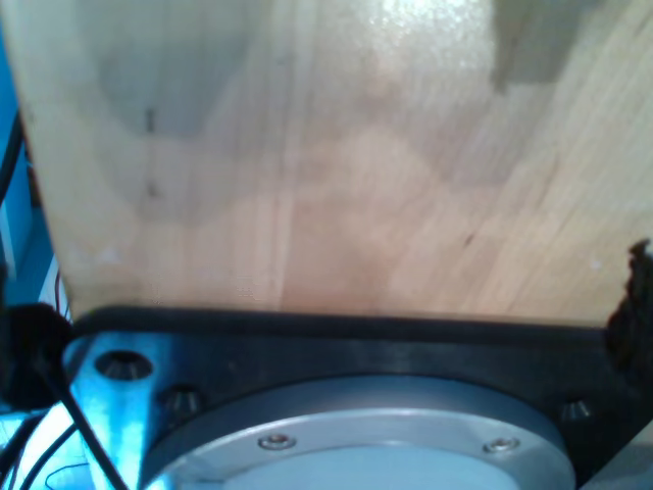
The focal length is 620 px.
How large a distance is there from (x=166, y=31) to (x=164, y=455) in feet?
0.321

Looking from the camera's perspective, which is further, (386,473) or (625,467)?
(625,467)

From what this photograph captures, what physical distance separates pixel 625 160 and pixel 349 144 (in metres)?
0.048

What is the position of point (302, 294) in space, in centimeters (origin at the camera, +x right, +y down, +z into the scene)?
(-0.4, 0.9, 12.8)

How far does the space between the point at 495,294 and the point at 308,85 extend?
2.54 inches

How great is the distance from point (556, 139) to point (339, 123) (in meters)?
0.036

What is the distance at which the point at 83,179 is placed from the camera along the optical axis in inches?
4.10

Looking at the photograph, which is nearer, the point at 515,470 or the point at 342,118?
the point at 342,118

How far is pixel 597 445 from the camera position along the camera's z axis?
0.574ft

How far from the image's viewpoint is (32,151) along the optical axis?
0.328 feet

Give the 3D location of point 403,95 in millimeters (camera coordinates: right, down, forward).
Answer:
(12, -24, 96)

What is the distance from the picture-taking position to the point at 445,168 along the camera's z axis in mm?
107

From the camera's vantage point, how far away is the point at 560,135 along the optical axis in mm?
103

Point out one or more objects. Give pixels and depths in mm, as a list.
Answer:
- black mount plate (357, 347): 134 mm

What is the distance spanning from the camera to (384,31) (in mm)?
88

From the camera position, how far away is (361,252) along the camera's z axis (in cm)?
12.0

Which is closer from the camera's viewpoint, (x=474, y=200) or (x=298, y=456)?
(x=474, y=200)

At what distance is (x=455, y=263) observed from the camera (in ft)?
0.407
